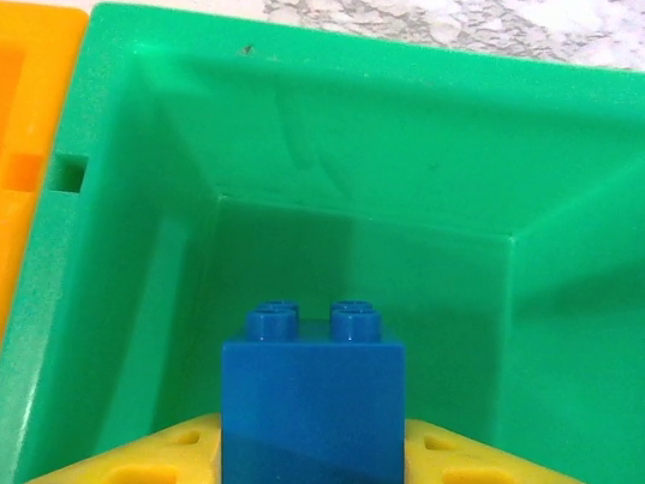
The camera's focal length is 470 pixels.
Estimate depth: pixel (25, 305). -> ~7.5 cm
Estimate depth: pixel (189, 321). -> ~14.3 cm
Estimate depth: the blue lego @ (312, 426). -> ~7.7 cm
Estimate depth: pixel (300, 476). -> ~7.7 cm
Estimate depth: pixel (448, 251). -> ~15.6 cm
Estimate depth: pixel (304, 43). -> ~8.8 cm
